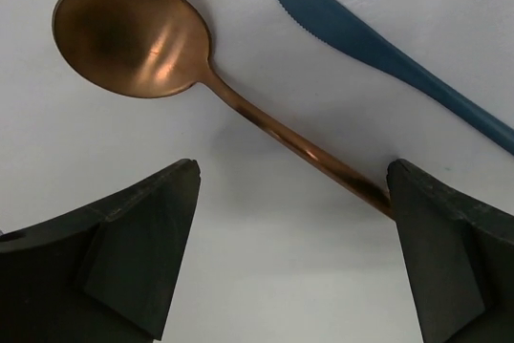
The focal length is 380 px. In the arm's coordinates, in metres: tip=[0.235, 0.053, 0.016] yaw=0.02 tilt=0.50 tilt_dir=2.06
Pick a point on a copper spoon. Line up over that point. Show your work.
Copper spoon: at (126, 32)
Where the gripper would land: (294, 157)
Gap right in the image ≈ -0.051 m
Gap up in the image ≈ 0.053 m
Image right, in the arm's axes = (cos(yaw), sin(yaw)) = (cos(0.02), sin(0.02)) = (1.000, 0.020)
Image up, in the arm's axes = (-sin(yaw), cos(yaw)) = (-0.020, 1.000)
Move = gap right · image right + gap up · image up = -0.051 · (1.000, 0.020) + 0.053 · (-0.020, 1.000) = (-0.052, 0.052) m
New position = tip + move = (0.235, 0.053) + (-0.052, 0.052) = (0.183, 0.105) m
Length of the move = √((-0.052)² + 0.052²) = 0.074 m
Lined up to begin with (within 0.02 m)? 0.074 ≥ 0.02, so no
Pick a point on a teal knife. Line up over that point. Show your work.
Teal knife: at (324, 17)
Where the gripper would land: (294, 157)
Gap right in the image ≈ 0.012 m
Gap up in the image ≈ 0.057 m
Image right, in the arm's axes = (cos(yaw), sin(yaw)) = (cos(0.02), sin(0.02)) = (1.000, 0.020)
Image up, in the arm's axes = (-sin(yaw), cos(yaw)) = (-0.020, 1.000)
Move = gap right · image right + gap up · image up = 0.012 · (1.000, 0.020) + 0.057 · (-0.020, 1.000) = (0.011, 0.057) m
New position = tip + move = (0.235, 0.053) + (0.011, 0.057) = (0.246, 0.110) m
Length of the move = √(0.011² + 0.057²) = 0.058 m
Lined up to begin with (within 0.02 m)? 0.058 ≥ 0.02, so no
